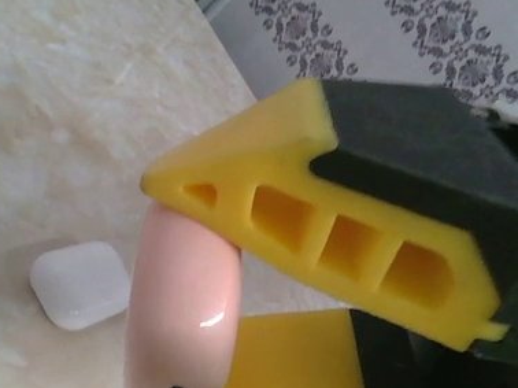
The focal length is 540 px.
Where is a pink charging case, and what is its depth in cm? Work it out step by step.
Position in the image: (182, 316)
Endpoints: (129, 307), (237, 325)
Apparent span = √((237 − 129)² + (325 − 307)²) = 109 px
Actual span ≈ 2.0 cm
Depth = focal length × actual span ÷ apparent span = 540 × 2.0 ÷ 109 = 9.9 cm
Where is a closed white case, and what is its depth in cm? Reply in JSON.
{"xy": [80, 283], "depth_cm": 28.4}
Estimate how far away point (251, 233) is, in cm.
9.5
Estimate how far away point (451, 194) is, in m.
0.075
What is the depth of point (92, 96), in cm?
41.5
